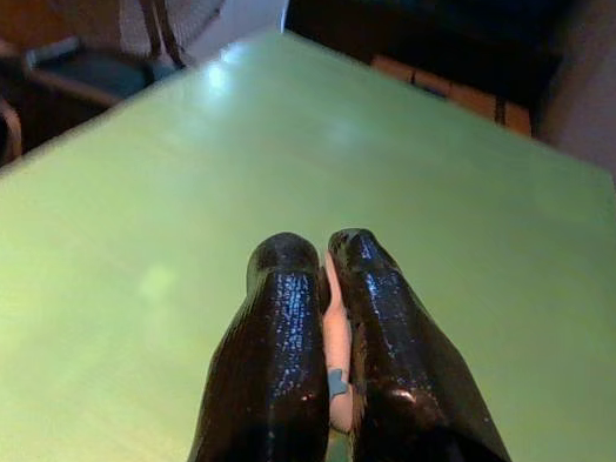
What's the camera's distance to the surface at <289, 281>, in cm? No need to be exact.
About 7 centimetres
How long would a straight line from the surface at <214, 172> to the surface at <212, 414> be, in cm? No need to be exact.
About 31 centimetres
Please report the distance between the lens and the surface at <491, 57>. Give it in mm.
About 844 millimetres
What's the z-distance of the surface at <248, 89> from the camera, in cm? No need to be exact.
About 46 centimetres
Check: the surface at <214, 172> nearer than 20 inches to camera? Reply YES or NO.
YES
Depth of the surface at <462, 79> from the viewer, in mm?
About 872 millimetres
